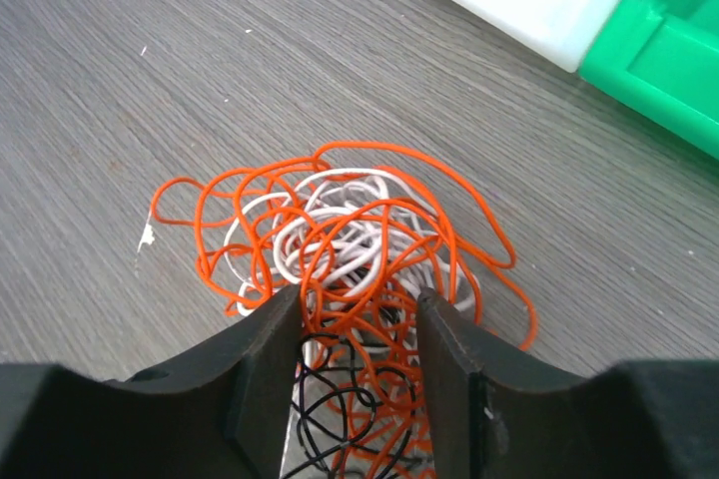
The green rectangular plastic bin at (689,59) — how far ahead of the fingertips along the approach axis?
It's 52 mm.
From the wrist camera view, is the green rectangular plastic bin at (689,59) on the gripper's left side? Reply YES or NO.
NO
